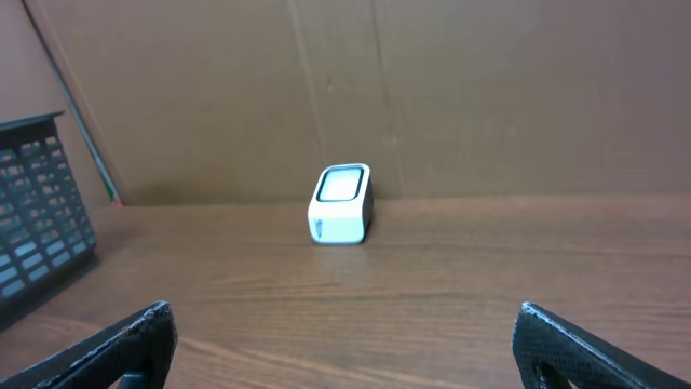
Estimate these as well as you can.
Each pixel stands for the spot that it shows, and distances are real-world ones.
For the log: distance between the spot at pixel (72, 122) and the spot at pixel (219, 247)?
65.2 cm
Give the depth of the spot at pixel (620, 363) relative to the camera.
6.2 cm
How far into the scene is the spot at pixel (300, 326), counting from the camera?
40.5 cm
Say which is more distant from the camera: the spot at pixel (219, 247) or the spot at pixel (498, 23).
the spot at pixel (219, 247)
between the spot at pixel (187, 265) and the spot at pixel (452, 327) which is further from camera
the spot at pixel (187, 265)
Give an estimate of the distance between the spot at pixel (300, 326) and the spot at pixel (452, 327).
16.9 cm
